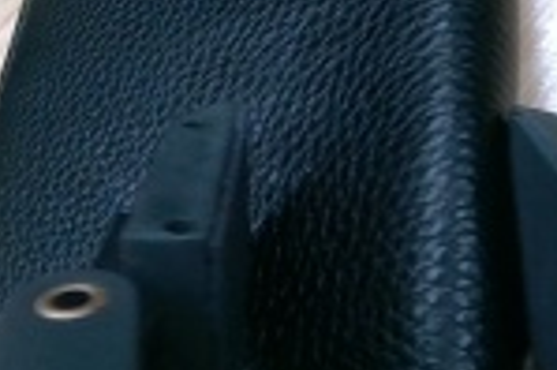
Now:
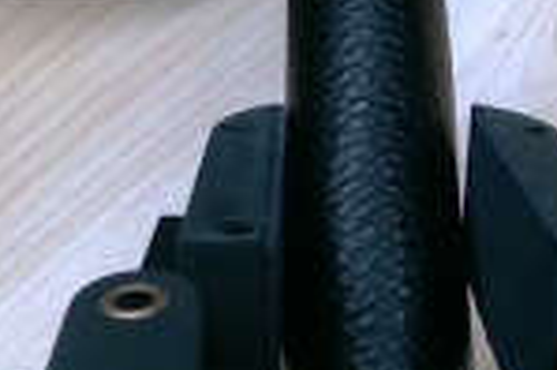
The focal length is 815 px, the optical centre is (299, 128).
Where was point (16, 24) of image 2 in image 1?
out of view
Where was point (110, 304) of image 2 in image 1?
on the gripper
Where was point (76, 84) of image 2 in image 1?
out of view
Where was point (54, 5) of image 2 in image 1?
out of view
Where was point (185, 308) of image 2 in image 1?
on the gripper
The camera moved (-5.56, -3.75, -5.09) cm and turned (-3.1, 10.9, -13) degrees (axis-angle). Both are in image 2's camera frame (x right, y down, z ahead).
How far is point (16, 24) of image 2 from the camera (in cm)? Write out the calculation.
In image 1: out of view, so can't triangulate
Depth ≈ 23.2 cm
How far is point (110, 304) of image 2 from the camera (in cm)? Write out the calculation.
In image 1: it moves with the camera, so can't triangulate
Depth ≈ 7.2 cm
